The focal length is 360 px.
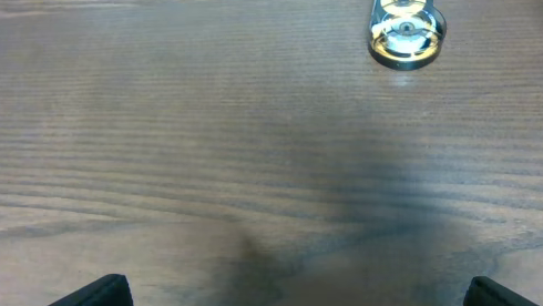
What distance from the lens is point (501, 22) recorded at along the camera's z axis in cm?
22.4

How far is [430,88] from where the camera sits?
0.209m

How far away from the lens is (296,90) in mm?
227

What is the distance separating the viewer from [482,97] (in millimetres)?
199

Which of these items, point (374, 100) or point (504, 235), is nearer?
point (504, 235)

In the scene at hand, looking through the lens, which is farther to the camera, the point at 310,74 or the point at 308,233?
the point at 310,74

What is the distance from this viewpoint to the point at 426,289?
0.156m

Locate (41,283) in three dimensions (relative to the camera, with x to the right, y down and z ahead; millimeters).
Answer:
(-122, 70, 195)

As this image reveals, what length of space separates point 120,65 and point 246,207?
5.95 inches

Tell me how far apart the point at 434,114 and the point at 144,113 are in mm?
180

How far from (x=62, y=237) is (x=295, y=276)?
0.134m

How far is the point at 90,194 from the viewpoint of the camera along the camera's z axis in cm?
21.8

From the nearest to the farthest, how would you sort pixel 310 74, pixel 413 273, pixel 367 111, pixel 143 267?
1. pixel 413 273
2. pixel 143 267
3. pixel 367 111
4. pixel 310 74

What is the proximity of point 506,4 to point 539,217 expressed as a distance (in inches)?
5.85

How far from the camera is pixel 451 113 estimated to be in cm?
19.8

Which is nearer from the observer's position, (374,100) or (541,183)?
(541,183)

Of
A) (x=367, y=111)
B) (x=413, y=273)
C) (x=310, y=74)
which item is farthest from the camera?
(x=310, y=74)

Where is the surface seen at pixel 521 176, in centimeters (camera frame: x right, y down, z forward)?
(12.6, 1.2, 17.3)

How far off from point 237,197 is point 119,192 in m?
0.072

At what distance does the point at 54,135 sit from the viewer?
0.808 feet

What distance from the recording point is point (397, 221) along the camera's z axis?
174 millimetres

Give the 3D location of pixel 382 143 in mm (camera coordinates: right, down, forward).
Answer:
(62, -5, 197)

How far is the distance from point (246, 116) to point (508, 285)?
0.162m
